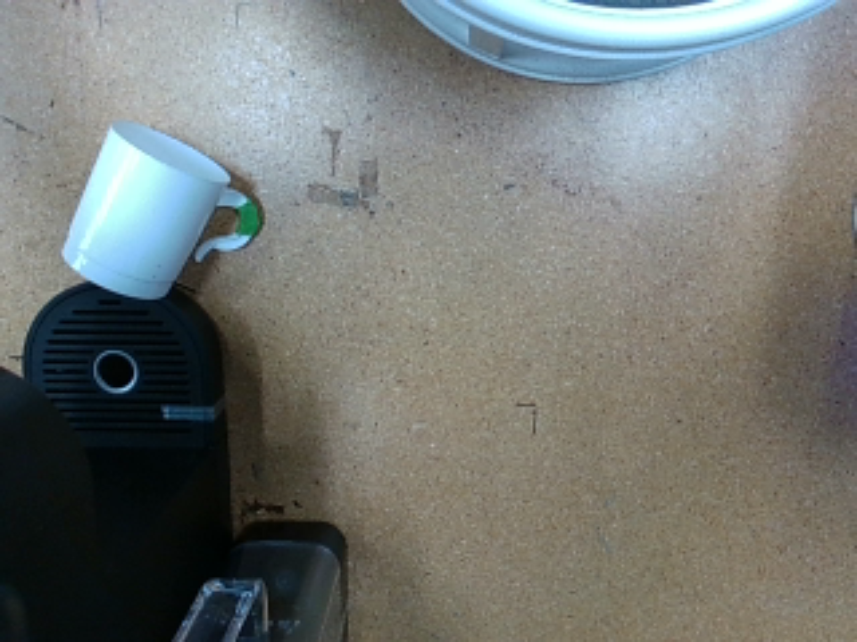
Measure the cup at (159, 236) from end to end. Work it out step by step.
Real size ~ 9.5 cm
Edge pixels: (136, 295), (195, 151)
Size in pixels = sqrt((195 - 136)**2 + (295 - 151)**2) = 156 px
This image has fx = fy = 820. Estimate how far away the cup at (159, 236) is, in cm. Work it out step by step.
Distance from the camera = focal length * real size / size in pixels = 820 * 9.5 / 156 = 49.9 cm
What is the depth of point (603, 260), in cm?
52.7
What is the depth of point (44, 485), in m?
0.320
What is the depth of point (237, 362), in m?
0.547
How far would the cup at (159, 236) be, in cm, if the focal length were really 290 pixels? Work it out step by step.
Distance from the camera = focal length * real size / size in pixels = 290 * 9.5 / 156 = 17.7 cm
